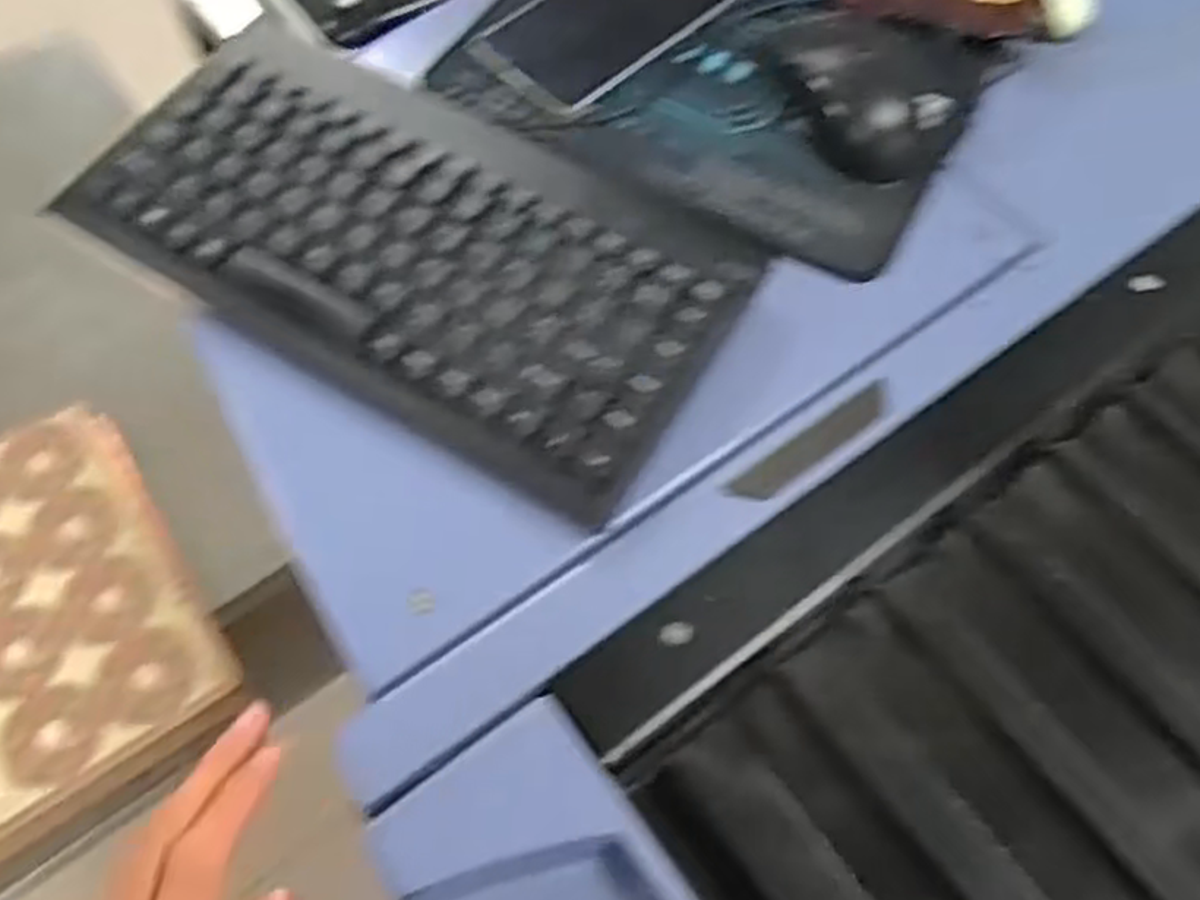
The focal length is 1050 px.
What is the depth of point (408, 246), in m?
0.454
